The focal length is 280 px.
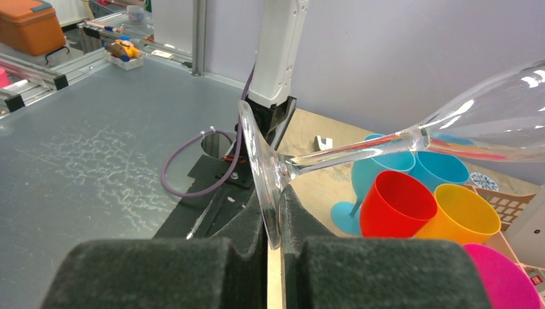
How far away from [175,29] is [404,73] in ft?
2.40

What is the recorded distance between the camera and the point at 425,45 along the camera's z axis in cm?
64.2

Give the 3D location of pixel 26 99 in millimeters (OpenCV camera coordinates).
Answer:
(-526, -124, 576)

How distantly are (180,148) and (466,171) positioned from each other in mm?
505

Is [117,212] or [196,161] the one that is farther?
[196,161]

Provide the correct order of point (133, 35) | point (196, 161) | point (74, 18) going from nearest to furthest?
point (196, 161), point (133, 35), point (74, 18)

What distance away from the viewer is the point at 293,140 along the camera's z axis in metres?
0.68

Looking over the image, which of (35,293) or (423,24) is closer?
(35,293)

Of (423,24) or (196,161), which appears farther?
(423,24)

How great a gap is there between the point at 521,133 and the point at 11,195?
23.22 inches

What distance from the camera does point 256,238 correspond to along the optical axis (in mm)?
75

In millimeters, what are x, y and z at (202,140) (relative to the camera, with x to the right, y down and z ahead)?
(-161, -39, 595)

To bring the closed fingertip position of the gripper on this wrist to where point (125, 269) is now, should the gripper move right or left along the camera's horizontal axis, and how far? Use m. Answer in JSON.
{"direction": "left", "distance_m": 0.016}

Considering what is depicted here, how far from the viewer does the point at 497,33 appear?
1.947 feet

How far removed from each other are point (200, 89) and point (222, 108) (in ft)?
0.34

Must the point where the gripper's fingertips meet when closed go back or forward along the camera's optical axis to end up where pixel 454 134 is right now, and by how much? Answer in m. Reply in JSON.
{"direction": "back", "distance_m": 0.021}

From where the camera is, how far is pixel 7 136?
49.6 cm

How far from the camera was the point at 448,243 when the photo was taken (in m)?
0.03

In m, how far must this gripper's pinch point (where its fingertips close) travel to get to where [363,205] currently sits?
0.27

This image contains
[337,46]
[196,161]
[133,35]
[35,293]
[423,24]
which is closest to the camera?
[35,293]

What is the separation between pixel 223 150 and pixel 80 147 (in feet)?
0.86

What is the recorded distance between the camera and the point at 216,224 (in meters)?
0.45

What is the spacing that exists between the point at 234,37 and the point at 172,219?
1.733 feet

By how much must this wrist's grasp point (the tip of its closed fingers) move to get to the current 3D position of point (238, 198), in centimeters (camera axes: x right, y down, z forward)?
(-6.9, 5.6, 35.4)

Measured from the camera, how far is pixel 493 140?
0.417 ft

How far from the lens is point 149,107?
644 mm

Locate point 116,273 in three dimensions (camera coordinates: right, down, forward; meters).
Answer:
(-0.018, 0.013, 0.031)
